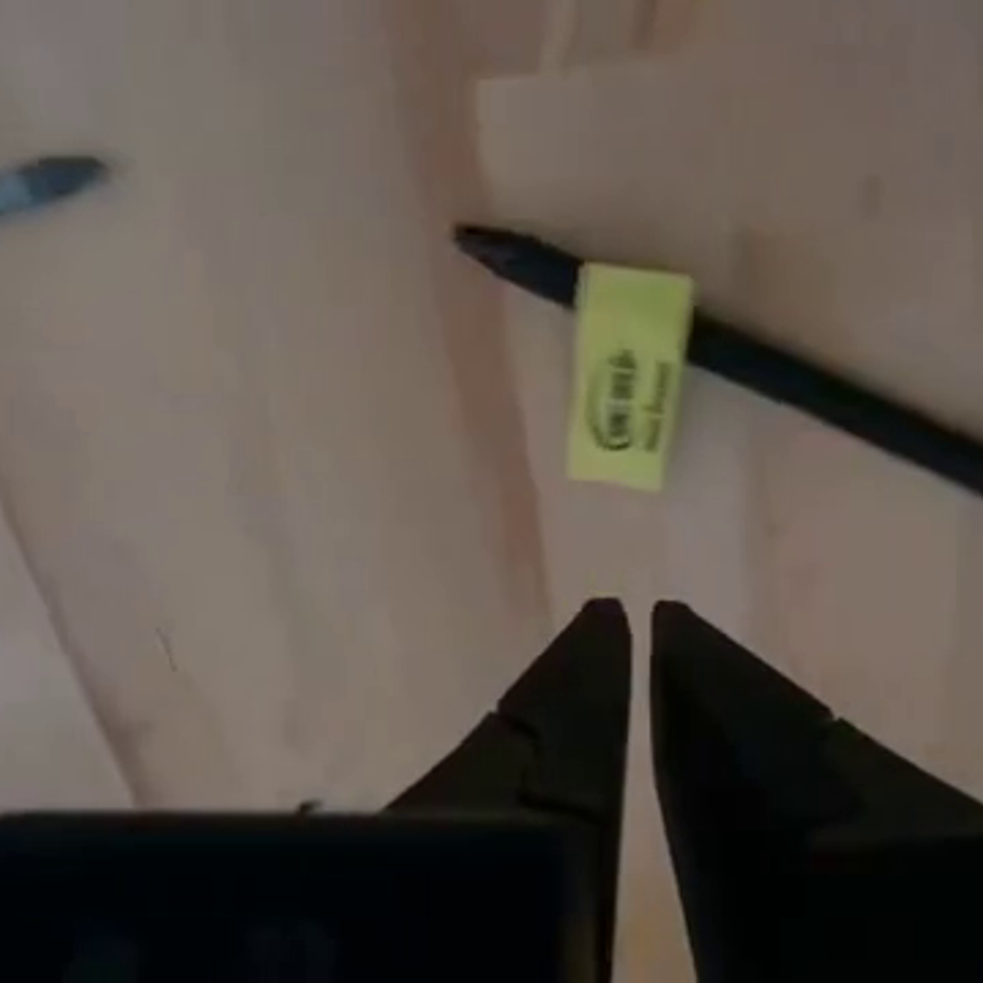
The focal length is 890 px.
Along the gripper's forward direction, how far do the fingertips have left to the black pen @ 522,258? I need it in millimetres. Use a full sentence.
The fingertips would draw level with the black pen @ 522,258 after a forward move of 87 mm.
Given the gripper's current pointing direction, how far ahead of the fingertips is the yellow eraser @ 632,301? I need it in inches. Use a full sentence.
The yellow eraser @ 632,301 lies ahead of the gripper tips, along the gripper axis, by 3.1 in.
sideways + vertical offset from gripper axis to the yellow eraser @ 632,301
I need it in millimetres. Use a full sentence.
The sideways and vertical offset from the gripper's axis to the yellow eraser @ 632,301 is 2 mm right and 33 mm up.
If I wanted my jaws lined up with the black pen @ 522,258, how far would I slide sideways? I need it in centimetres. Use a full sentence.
The TCP must translate sideways to align with the black pen @ 522,258, by 2.0 cm left.
